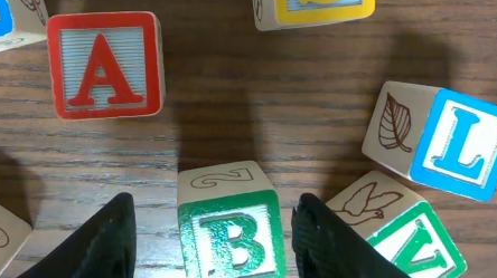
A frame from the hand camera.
If the red-edged block at pixel column 103, row 45 and the wooden block at pixel column 227, row 201 traded places in a tray, with the wooden block at pixel column 227, row 201 moving to where the red-edged block at pixel column 103, row 45 is, which way in the image would the wooden block at pixel column 227, row 201 move, left or right?

left

To get the red-edged block at pixel column 103, row 45 sliding away from the wooden block at pixel column 227, row 201, which side of it do I hit, right or left, camera view?

right

